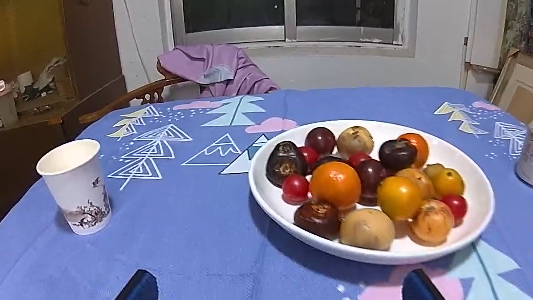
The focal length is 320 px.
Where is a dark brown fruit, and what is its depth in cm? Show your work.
Location: (319, 218)
Edge pixels: (297, 209), (339, 225)
Size in pixels = √((339 − 297)² + (225 − 209)²) = 45 px
Actual size ≈ 3.8 cm
Depth = focal length × actual size ÷ size in pixels = 320 × 3.8 ÷ 45 = 27.0 cm
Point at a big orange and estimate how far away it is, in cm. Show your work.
Location: (336, 184)
Edge pixels: (311, 176), (360, 191)
Size in pixels = √((360 − 311)² + (191 − 176)²) = 51 px
Actual size ≈ 4.6 cm
Depth = focal length × actual size ÷ size in pixels = 320 × 4.6 ÷ 51 = 28.9 cm
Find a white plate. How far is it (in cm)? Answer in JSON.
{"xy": [439, 151], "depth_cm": 36.0}
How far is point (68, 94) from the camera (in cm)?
97.4
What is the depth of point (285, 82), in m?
1.395
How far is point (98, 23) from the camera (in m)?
1.024
